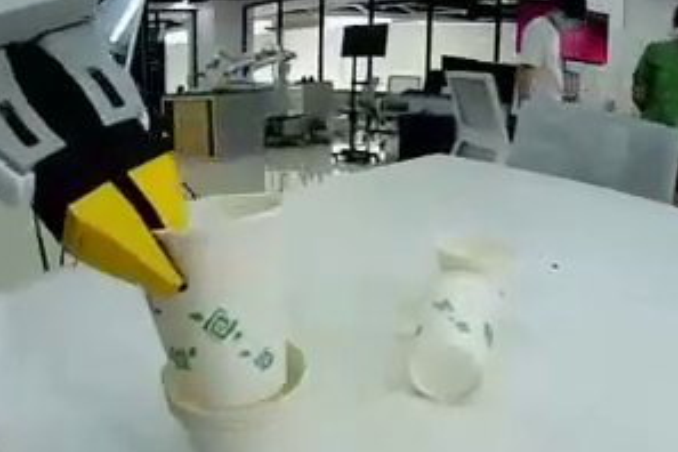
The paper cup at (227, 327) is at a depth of 0.184 m.
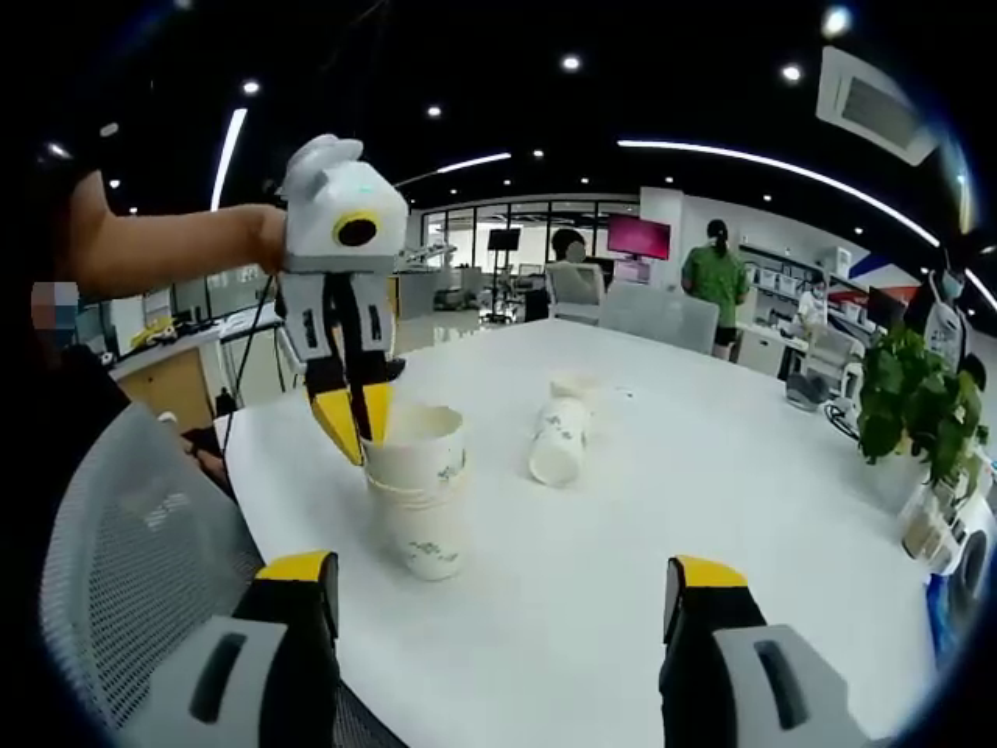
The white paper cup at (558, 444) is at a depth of 0.333 m.
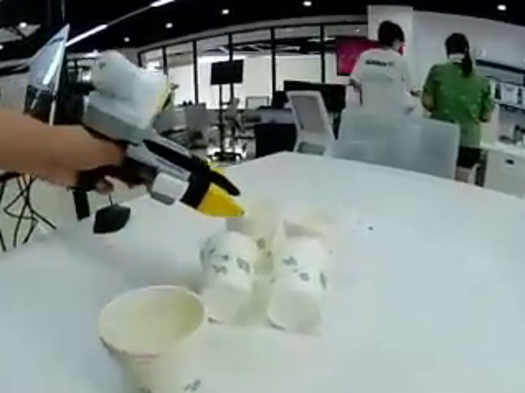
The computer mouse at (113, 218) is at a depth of 0.629 m.
